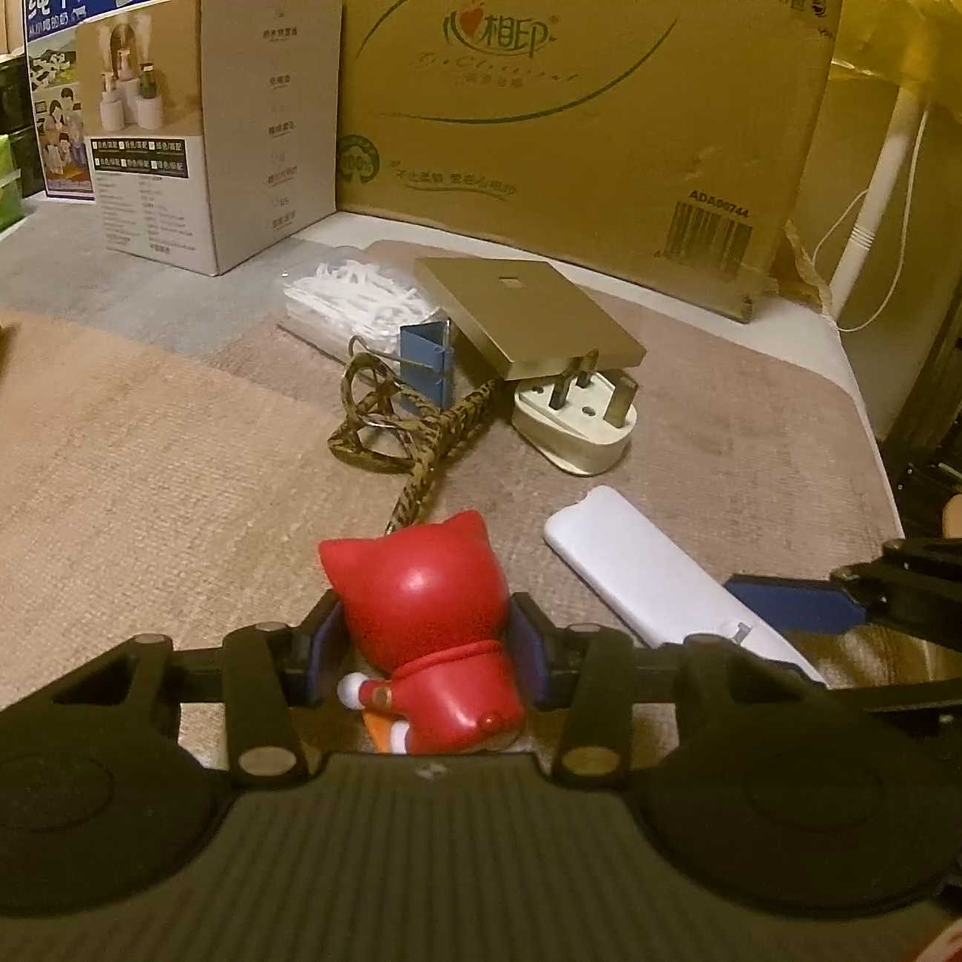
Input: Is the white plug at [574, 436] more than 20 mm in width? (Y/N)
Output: Y
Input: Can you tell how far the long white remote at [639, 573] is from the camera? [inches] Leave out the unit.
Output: 7.1
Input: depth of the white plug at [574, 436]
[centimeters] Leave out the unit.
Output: 21.2
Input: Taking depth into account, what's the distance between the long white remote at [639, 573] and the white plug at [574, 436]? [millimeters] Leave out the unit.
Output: 61
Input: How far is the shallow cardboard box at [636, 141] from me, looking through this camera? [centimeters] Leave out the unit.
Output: 28.2
